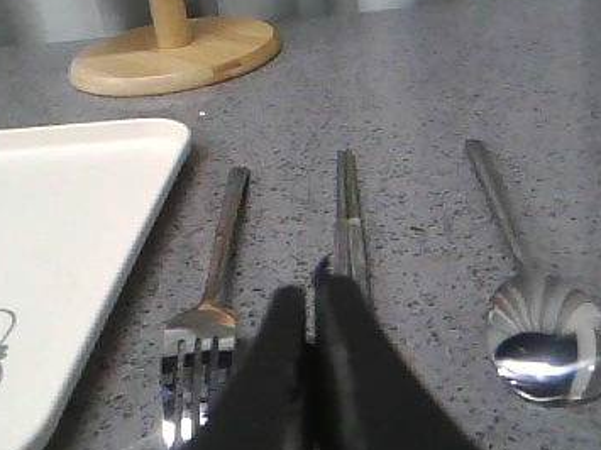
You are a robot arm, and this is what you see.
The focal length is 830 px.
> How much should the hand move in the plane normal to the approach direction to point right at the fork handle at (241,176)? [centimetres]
3.4 centimetres left, then 9.8 centimetres down
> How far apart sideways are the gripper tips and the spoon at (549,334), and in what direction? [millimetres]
71 millimetres right
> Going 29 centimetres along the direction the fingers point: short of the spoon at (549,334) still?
No
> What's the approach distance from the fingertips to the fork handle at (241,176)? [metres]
Around 0.268 metres
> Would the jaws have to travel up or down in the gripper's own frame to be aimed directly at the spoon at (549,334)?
Down
